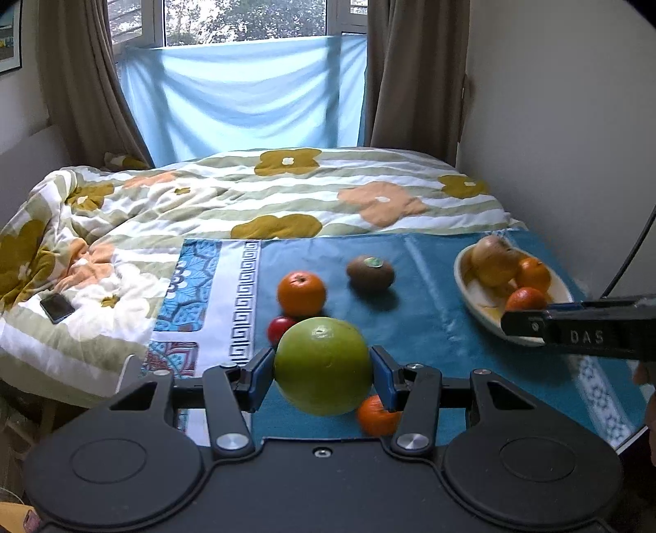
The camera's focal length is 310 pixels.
- Guess how far the point at (x=185, y=153) is from the lens. [cm]
- 148.5 centimeters
- how far away is the point at (x=354, y=100) from the camera in this shot
[cm]
- 146.0 centimeters
- Pick the farther one: the point at (x=353, y=386) or the point at (x=204, y=259).
- the point at (x=204, y=259)
